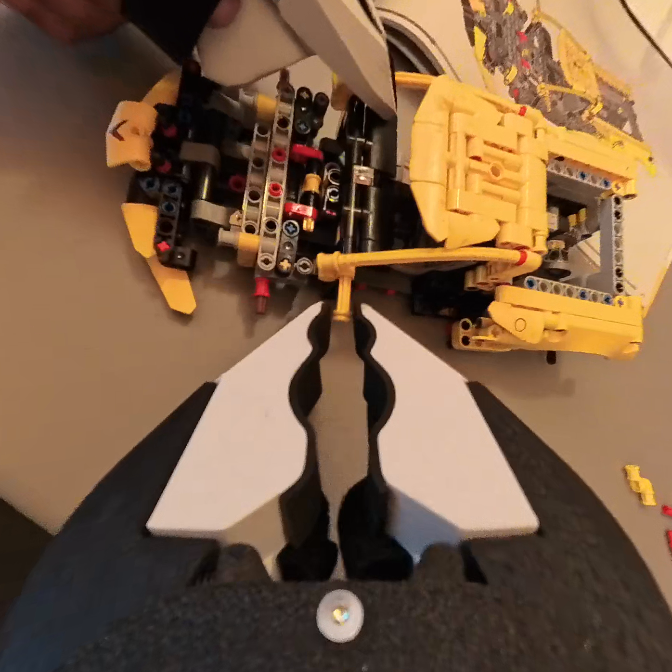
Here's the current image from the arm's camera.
Work out whether the spot at (669, 379) or the spot at (194, 384) is the more distant one. Use a full sentence.
Given the spot at (669, 379) and the spot at (194, 384), the farther one from the lens is the spot at (669, 379).
Determine whether the spot at (338, 519) is positioned at a distance of less than 10 inches from the camera.
Yes.
quick q: the spot at (552, 71) under 4 inches from the cam?
No.
How far is the spot at (168, 467) from me, looking through this camera? Use a full sentence.
In camera coordinates, the spot at (168, 467) has a depth of 2.9 inches.
